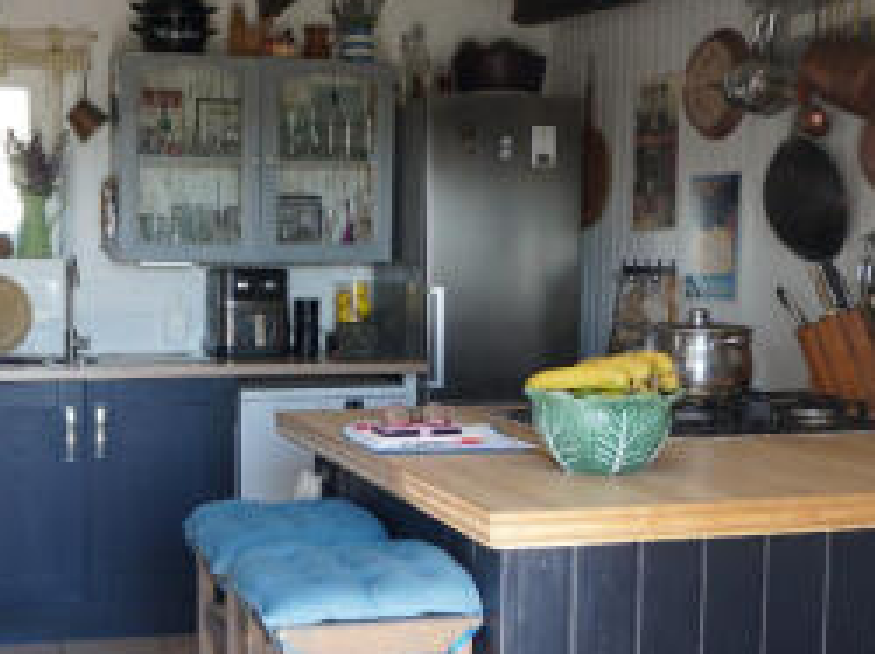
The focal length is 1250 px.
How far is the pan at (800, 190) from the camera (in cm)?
330.6
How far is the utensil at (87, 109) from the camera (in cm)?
458.5
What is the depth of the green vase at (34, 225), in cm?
462.5
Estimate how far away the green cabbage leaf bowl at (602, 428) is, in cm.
216.1
